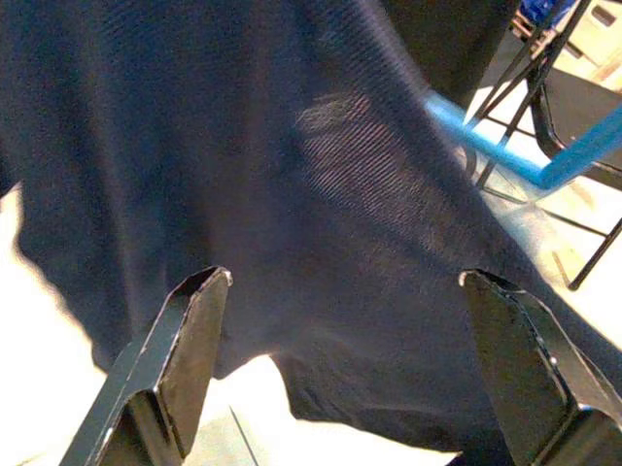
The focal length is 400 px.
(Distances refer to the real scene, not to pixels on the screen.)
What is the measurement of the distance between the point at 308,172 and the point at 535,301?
7.4 cm

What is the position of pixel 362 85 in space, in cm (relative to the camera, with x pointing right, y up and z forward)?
(1.3, 3.5, 9.6)

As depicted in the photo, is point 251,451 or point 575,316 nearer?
point 575,316

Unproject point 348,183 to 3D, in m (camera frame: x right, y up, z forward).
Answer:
(0.012, 0.014, 0.120)

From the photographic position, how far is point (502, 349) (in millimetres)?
87

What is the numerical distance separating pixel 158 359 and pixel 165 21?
0.08 m

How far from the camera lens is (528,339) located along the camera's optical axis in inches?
3.04

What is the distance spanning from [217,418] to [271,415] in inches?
4.12

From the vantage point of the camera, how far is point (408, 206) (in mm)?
116

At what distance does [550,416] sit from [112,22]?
0.13m

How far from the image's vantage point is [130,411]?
6.3 cm

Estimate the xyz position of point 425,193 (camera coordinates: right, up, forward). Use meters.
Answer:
(0.033, 0.010, 0.110)

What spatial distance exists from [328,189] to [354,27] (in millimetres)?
51

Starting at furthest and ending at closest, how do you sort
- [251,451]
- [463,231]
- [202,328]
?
[251,451] > [463,231] > [202,328]

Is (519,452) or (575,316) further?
(575,316)

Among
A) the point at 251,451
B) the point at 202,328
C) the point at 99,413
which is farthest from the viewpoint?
the point at 251,451

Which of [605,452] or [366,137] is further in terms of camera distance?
[366,137]

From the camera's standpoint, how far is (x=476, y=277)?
0.10 metres

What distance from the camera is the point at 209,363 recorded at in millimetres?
89

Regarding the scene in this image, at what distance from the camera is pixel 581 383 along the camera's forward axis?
0.216 ft

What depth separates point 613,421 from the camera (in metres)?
0.06

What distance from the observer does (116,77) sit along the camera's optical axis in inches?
3.99

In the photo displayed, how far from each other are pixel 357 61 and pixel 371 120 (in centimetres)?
1.6
